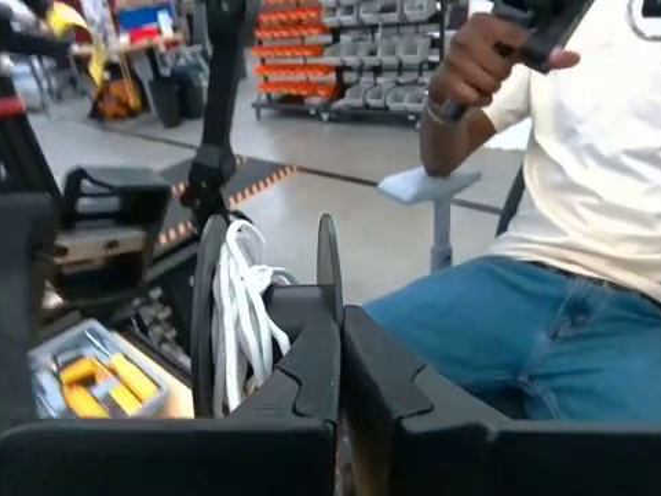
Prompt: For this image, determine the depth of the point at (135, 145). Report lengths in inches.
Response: 150.3 inches or so.

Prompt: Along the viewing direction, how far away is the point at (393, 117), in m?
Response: 3.450 metres, roughly.

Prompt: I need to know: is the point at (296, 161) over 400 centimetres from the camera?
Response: No.

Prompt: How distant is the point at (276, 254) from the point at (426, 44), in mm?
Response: Somewhere around 2003 millimetres.

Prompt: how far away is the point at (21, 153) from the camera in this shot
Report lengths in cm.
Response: Approximately 49.1 centimetres.

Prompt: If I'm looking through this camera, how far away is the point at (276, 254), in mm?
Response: That's 2132 millimetres.

